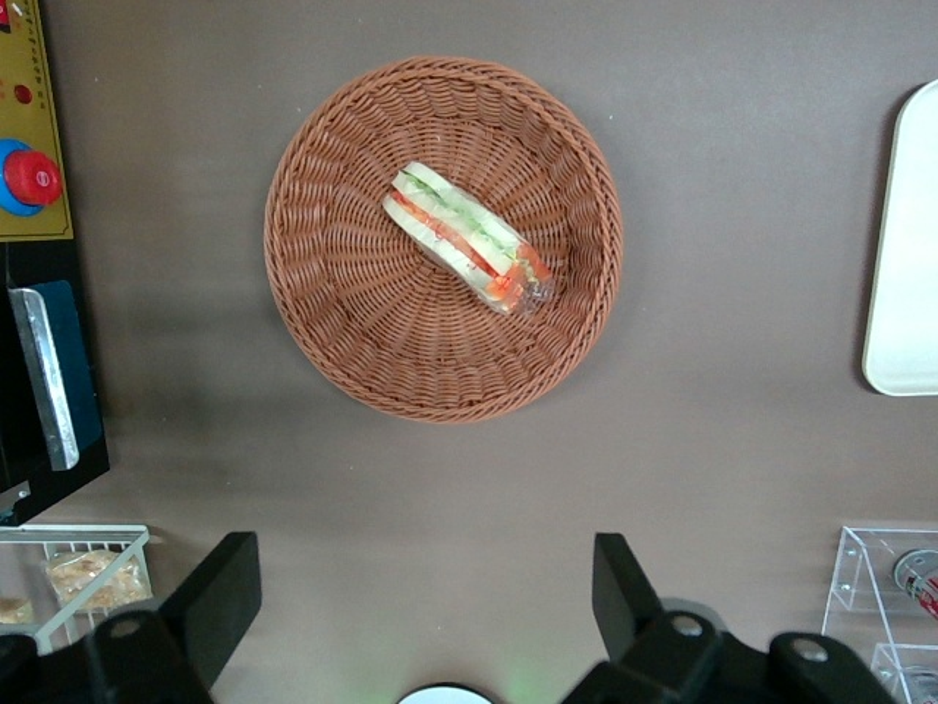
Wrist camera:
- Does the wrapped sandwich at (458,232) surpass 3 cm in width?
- Yes
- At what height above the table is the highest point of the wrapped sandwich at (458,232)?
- 12.6 cm
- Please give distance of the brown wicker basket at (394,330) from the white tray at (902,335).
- 45.5 cm
